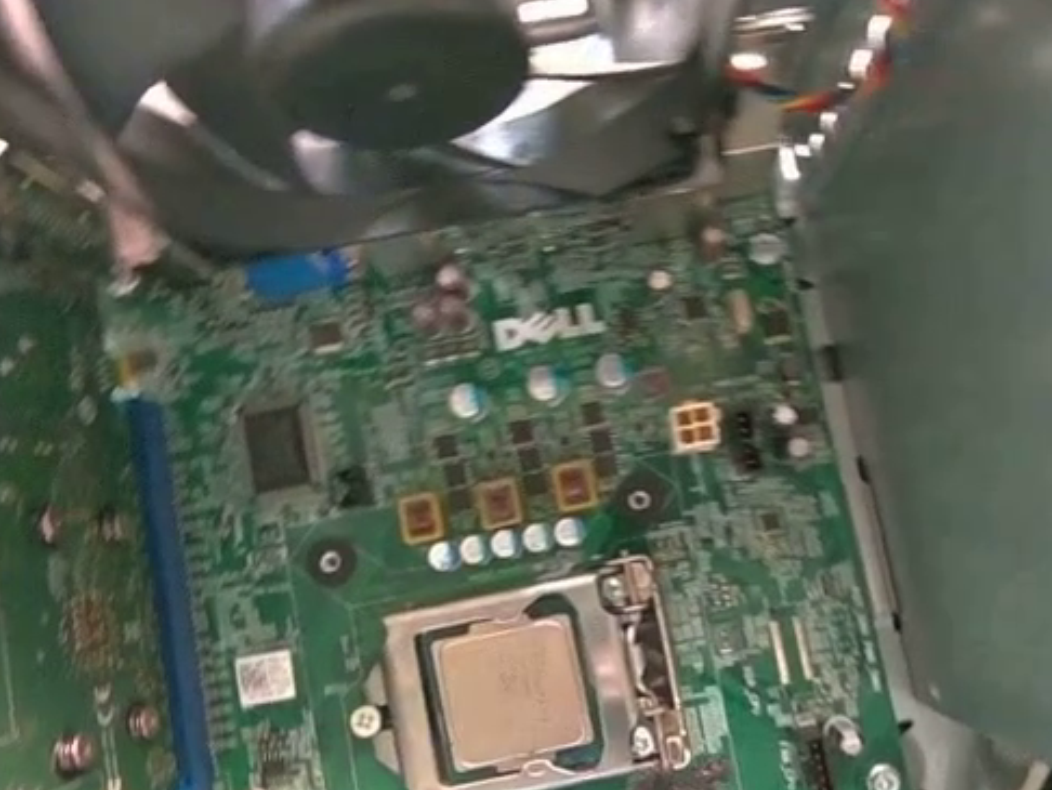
Query: On the screen, which way vertically is the socket from the green motherboard located at (468, 477)? Up or down?
Result: down
Query: Hey, the place where the cpu located at (514, 695) is: how would the green motherboard located at (468, 477) have to move to get there, in the camera's left/right, up/down and forward/back? In meters, please. Count right and up and forward as positive.
Result: [0.012, -0.049, -0.010]
Query: Is the cpu under 0.015 m across?
Result: no
